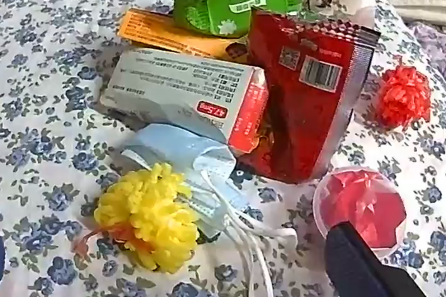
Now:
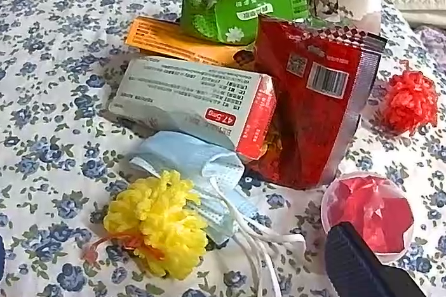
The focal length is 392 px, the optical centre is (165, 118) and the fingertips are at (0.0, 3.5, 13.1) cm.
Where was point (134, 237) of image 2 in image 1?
[125, 230]
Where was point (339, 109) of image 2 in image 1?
[332, 103]
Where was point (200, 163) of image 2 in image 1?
[191, 156]
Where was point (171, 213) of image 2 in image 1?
[162, 206]
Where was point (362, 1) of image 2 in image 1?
out of view
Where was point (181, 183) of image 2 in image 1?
[172, 175]
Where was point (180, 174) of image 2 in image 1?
[172, 166]
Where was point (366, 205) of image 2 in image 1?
[359, 200]
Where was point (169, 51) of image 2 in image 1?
[162, 43]
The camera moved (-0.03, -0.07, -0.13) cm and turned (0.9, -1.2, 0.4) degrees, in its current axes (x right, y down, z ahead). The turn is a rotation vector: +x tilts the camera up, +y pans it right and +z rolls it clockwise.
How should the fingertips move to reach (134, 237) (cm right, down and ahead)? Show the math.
In image 1: (125, 230)
Lens distortion: small
Without the rotation = (125, 230) rotated by (-0.9, 1.2, -0.4) degrees = (134, 237)
Shift in x = 134 − 134 = 0 px, too small to triangulate
Depth ≈ 18.7 cm
Right of the camera ≈ -1.5 cm
Down from the camera ≈ 5.9 cm
Offset = (right, down, depth) − fingertips = (-1.5, 5.9, 18.7) − (0.0, 3.5, 13.1) = (-1.5, 2.4, 5.6) cm
Between the fingers? no
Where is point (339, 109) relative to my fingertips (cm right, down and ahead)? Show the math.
In image 1: (332, 103)
Lens distortion: too large to triangulate
Depth ≈ 18.6 cm
Right of the camera ≈ 8.9 cm
Down from the camera ≈ -0.5 cm
Offset = (right, down, depth) − fingertips = (8.9, -0.5, 18.6) − (0.0, 3.5, 13.1) = (8.9, -4.0, 5.5) cm
Between the fingers? no
